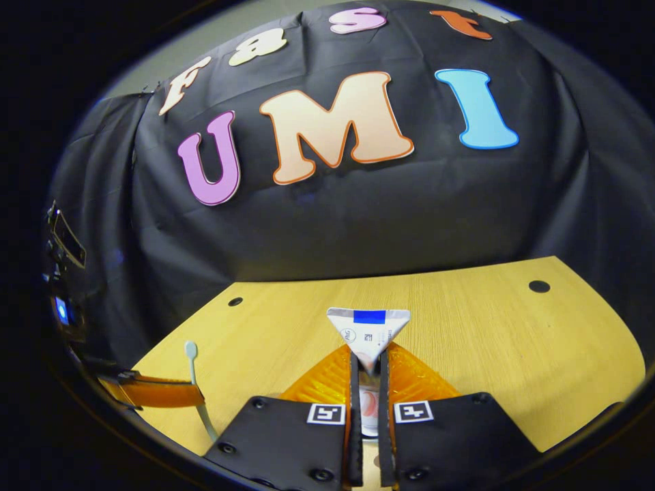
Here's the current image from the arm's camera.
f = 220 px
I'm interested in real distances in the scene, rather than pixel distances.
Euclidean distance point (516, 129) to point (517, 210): 11in
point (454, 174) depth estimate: 18in
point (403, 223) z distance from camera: 21in
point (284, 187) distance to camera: 24in
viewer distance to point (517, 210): 17in
